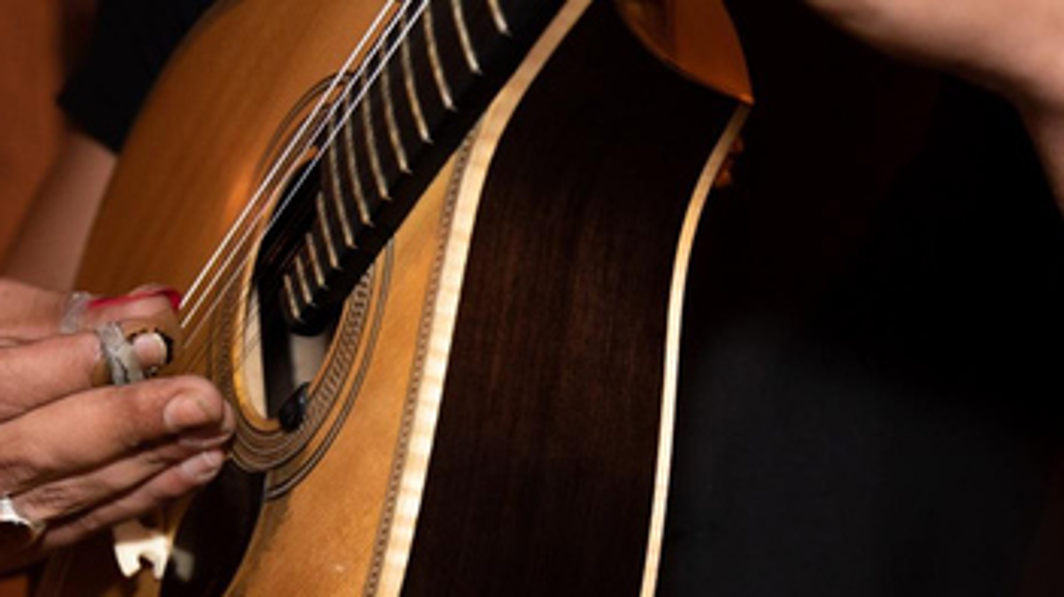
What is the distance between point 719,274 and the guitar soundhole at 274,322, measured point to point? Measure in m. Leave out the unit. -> 0.145
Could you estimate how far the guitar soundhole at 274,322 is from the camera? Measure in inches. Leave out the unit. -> 28.8
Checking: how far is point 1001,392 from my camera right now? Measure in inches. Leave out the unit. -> 29.4
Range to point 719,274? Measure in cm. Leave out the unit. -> 75.0
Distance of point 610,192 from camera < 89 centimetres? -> yes
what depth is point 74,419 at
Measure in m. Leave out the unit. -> 0.691
